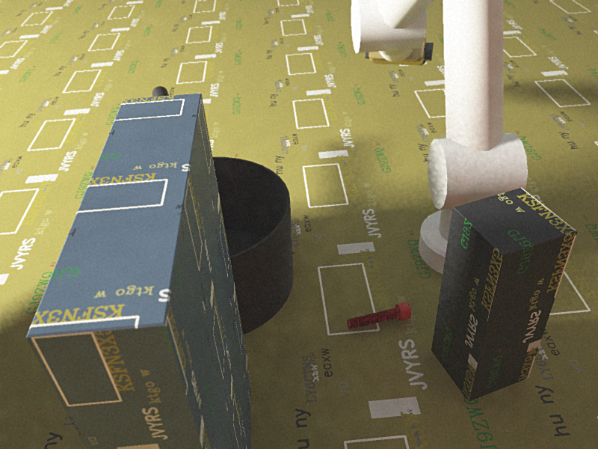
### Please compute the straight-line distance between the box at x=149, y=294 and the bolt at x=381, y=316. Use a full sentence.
Taking depth into account, the box at x=149, y=294 and the bolt at x=381, y=316 are 41.5 centimeters apart.

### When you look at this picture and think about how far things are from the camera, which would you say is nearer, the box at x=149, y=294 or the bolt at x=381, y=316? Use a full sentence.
Checking the box at x=149, y=294 against the bolt at x=381, y=316, the one with less depth is the box.

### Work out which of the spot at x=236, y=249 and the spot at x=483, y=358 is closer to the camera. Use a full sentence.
Between the spot at x=483, y=358 and the spot at x=236, y=249, the nearer to the camera turns out to be the spot at x=483, y=358.

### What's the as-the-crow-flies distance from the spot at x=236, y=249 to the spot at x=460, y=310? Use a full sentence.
The distance of the spot at x=236, y=249 from the spot at x=460, y=310 is about 31.6 centimeters.

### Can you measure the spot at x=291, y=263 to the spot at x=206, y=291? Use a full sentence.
The distance separating the spot at x=291, y=263 and the spot at x=206, y=291 is roughly 33.2 centimeters.

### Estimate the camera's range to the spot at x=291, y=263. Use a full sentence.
The camera is separated from the spot at x=291, y=263 by 64.3 centimeters.

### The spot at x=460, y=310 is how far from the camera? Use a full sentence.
Looking through the camera, the spot at x=460, y=310 is about 49.4 centimeters away.

